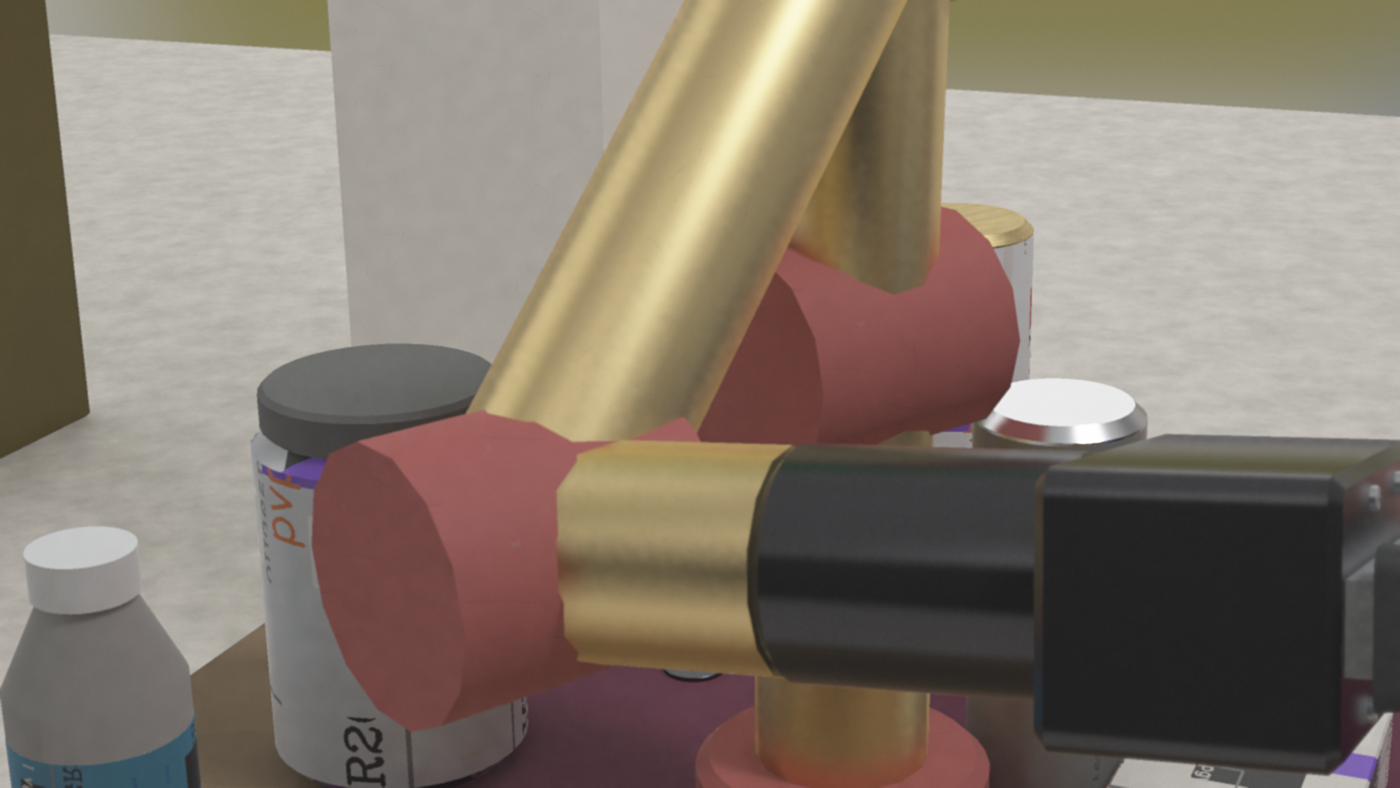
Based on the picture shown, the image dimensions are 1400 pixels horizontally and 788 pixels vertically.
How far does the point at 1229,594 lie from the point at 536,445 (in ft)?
0.558

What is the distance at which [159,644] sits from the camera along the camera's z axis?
623 mm

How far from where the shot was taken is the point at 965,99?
209.63 inches

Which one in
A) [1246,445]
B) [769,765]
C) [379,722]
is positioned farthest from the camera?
[379,722]

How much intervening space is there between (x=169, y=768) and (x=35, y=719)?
0.127 ft

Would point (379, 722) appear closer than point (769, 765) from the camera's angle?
No

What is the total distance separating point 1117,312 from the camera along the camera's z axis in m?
3.677

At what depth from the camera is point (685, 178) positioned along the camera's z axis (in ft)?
1.806

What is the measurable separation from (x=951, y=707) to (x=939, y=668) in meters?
0.328

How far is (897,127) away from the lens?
2.002 ft

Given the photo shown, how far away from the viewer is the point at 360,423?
70.3 cm

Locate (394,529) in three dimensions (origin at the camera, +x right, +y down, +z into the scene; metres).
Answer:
(-0.068, 0.030, 0.512)

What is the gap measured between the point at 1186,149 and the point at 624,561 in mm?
4442

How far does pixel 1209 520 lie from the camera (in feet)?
1.382

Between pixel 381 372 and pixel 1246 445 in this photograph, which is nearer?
pixel 1246 445

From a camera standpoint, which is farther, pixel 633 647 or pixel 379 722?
pixel 379 722

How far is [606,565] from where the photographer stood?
50.5cm

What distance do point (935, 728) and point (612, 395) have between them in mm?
227

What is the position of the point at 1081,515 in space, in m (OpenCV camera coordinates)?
(0.072, 0.023, 0.431)

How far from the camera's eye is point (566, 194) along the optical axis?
6.311 ft

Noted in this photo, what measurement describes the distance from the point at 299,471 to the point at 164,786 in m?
0.124

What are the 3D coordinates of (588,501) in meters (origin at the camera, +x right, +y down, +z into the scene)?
(-0.025, 0.024, 0.510)

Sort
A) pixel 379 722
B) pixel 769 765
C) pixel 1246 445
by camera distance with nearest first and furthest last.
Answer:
pixel 1246 445, pixel 769 765, pixel 379 722
